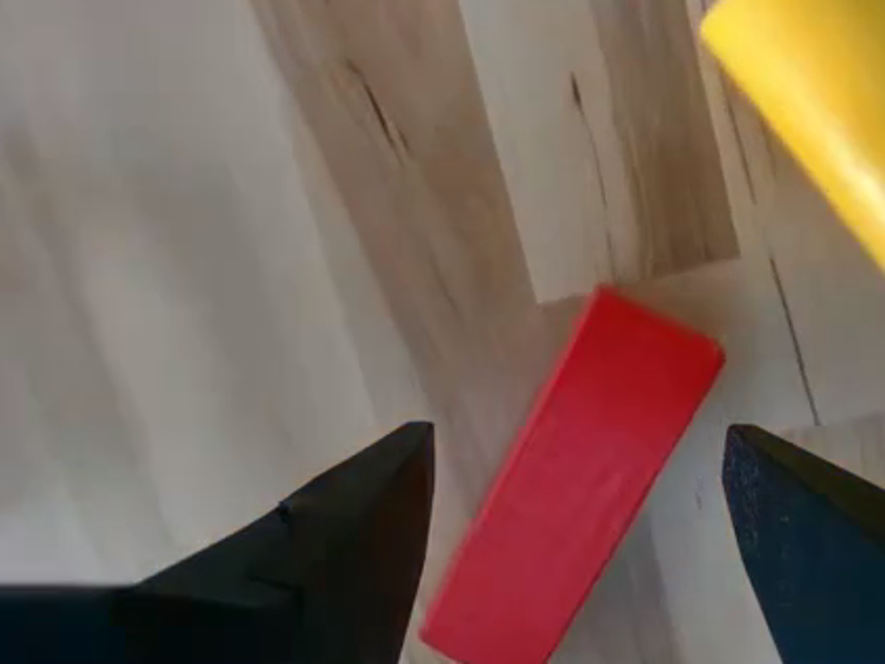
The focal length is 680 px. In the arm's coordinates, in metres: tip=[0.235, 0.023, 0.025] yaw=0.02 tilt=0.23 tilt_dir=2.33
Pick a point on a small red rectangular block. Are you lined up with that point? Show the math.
Small red rectangular block: at (631, 383)
Where the gripper would land: (603, 405)
Error right in the picture ≈ 0.005 m
Error up in the picture ≈ 0.005 m
Picture right, in the arm's axes = (cos(yaw), sin(yaw)) = (cos(0.02), sin(0.02)) = (1.000, 0.020)
Picture up, in the arm's axes = (-sin(yaw), cos(yaw)) = (-0.020, 1.000)
Move = error right × picture right + error up × picture up = 0.005 × (1.000, 0.020) + 0.005 × (-0.020, 1.000) = (0.005, 0.005) m
Goal = tip + move = (0.235, 0.023) + (0.005, 0.005) = (0.240, 0.028) m
Length of the move = √(0.005² + 0.005²) = 0.007 m
Lined up (within 0.02 m)? 0.007 < 0.02, so yes
